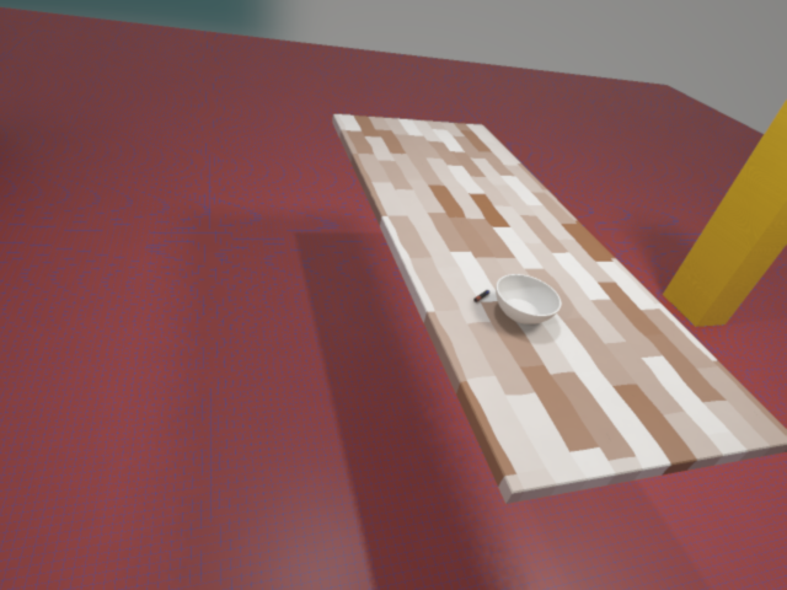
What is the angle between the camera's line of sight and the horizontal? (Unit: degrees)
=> 38
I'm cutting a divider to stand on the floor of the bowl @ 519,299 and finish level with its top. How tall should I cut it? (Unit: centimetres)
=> 4.1
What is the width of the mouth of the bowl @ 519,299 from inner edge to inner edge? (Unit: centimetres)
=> 11.7
